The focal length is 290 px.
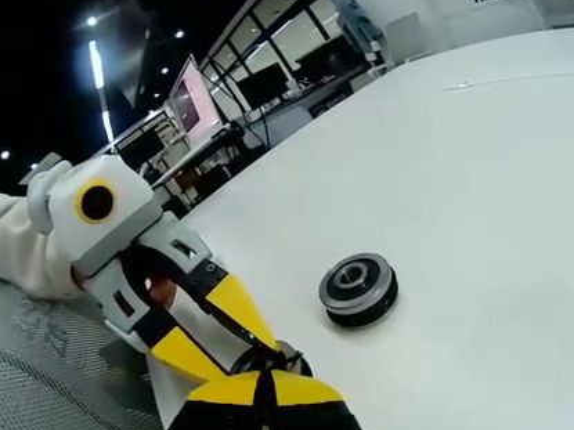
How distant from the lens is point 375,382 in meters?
0.11

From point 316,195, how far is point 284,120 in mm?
2139

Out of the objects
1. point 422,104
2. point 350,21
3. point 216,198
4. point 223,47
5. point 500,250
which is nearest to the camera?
point 500,250

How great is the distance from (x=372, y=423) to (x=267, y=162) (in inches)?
23.52

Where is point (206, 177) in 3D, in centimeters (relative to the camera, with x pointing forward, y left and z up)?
(363.5, 101.6, 48.7)

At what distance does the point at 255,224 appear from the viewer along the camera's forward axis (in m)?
0.36

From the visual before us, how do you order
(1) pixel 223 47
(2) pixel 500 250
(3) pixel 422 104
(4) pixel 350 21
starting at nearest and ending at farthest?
1. (2) pixel 500 250
2. (3) pixel 422 104
3. (4) pixel 350 21
4. (1) pixel 223 47

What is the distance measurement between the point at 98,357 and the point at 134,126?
18.928 ft

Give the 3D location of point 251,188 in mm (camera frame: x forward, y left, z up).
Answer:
(522, 64, 47)

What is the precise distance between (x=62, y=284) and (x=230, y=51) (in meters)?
5.41

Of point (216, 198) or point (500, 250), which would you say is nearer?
point (500, 250)

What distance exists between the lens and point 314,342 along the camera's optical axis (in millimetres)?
150

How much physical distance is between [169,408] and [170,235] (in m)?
0.12

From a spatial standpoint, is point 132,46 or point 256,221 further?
point 132,46

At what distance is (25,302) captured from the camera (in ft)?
0.63

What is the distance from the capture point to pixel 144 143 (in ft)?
11.54

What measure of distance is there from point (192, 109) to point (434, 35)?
1.99m

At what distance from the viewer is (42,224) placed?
0.491 feet

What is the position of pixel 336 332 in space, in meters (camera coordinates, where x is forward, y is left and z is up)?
(0.149, -0.028, -0.063)

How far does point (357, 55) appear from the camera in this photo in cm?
236.0

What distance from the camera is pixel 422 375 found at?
0.329ft

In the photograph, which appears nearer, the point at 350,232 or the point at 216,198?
the point at 350,232

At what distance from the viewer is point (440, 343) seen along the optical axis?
4.27 inches
